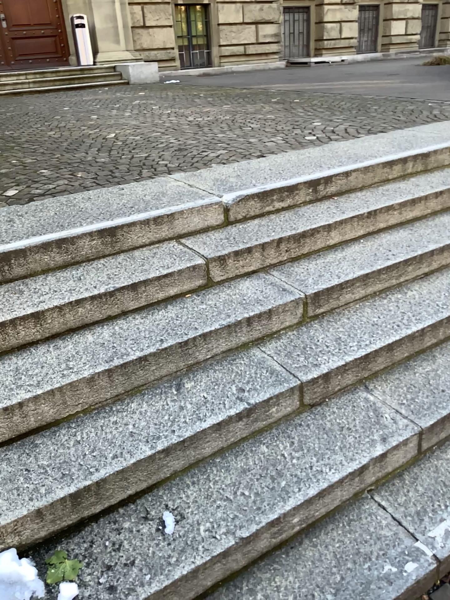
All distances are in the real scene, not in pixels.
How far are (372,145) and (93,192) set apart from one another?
2.03 m

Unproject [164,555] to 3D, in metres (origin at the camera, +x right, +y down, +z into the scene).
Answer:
(-0.18, 0.77, 1.45)

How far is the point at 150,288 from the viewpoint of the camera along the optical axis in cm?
219

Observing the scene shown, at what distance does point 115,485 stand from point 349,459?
81cm

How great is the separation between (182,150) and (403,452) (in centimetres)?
278

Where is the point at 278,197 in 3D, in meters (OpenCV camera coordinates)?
(0.32, -0.55, 2.84)

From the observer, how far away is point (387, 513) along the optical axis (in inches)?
67.0

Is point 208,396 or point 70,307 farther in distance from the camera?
point 70,307

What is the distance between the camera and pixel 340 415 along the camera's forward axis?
195 cm

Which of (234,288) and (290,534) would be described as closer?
(290,534)

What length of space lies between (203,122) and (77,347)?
358 cm

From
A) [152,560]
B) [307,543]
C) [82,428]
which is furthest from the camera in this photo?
[82,428]

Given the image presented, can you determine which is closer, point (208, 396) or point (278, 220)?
point (208, 396)

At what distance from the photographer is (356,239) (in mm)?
2742

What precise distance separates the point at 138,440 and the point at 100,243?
3.35ft

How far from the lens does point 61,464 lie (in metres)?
1.60

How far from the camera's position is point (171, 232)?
2486 millimetres

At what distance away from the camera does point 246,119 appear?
493 centimetres

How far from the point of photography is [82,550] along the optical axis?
1471 millimetres

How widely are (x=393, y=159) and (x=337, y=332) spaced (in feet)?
5.40

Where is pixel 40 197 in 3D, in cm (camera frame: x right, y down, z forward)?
(-107, -56, 286)

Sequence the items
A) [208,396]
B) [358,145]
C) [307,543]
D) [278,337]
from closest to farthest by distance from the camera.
[307,543] → [208,396] → [278,337] → [358,145]

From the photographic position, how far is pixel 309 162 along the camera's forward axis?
130 inches
